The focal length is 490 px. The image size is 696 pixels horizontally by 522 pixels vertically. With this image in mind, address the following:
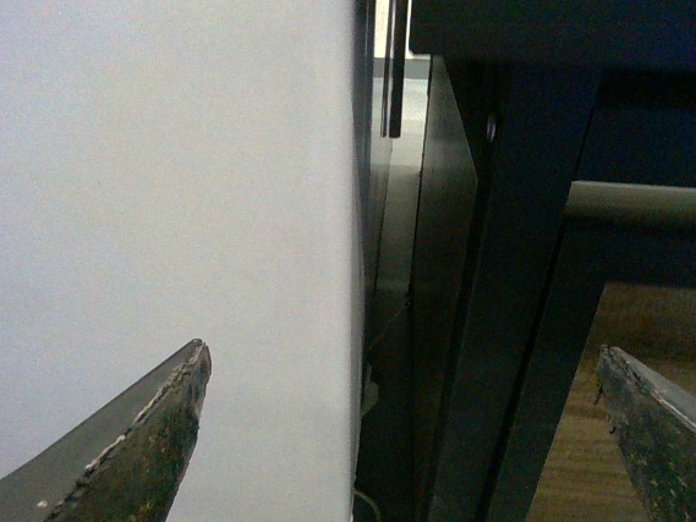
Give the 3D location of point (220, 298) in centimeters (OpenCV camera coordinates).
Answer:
(-7.3, 2.2, 28.4)

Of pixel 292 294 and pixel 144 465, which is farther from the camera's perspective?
pixel 292 294

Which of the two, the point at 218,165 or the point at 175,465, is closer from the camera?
the point at 175,465

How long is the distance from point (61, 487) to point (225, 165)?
7.55 inches

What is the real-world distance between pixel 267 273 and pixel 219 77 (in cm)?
10.5

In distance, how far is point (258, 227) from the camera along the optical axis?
25.6 centimetres

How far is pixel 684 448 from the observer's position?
7.6 cm

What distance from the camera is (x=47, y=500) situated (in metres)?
0.061

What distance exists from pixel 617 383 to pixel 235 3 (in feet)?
0.627

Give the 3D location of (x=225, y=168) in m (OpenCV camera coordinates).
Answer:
(-0.060, -0.045, 0.239)

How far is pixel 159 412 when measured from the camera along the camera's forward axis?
80 mm

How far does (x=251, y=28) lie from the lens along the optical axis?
0.658ft

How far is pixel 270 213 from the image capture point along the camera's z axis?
250 mm

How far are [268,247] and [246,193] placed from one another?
3.2 cm

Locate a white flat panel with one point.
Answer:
[152,202]

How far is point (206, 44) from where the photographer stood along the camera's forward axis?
206mm

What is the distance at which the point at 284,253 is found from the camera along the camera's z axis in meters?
0.263
